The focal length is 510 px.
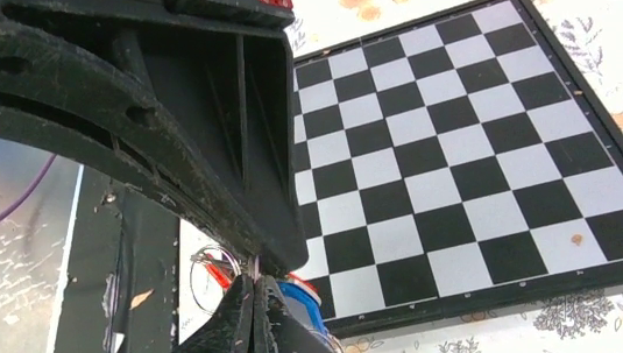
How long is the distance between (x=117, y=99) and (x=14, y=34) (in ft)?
0.094

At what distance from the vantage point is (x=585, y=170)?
1.264 feet

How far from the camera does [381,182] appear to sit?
16.62 inches

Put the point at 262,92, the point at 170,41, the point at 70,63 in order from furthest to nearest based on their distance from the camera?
the point at 262,92 → the point at 170,41 → the point at 70,63

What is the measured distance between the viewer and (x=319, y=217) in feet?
1.364

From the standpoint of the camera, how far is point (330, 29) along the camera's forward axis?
1.973ft

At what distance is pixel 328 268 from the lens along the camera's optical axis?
0.385 meters

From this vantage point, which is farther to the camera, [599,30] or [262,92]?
[599,30]

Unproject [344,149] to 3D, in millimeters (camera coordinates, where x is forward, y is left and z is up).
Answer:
(455, -27, 23)

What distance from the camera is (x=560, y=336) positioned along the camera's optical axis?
0.337 m

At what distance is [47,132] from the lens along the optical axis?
5.19 inches

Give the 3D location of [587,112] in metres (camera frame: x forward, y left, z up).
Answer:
(0.418, -0.211, 0.048)

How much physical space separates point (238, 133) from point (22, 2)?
2.85 inches

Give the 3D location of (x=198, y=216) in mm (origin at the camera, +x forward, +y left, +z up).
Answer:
(158, 36, -13)

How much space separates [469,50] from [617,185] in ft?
0.600

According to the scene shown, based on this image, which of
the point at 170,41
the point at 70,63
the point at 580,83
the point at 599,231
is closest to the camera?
the point at 70,63

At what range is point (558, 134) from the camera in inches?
16.14

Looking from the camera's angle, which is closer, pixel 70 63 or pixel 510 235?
pixel 70 63

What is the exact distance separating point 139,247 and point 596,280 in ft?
1.222

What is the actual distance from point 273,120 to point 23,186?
51.7 centimetres

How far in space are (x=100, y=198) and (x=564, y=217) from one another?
0.431 metres

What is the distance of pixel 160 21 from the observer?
0.423ft

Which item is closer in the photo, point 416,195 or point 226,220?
point 226,220
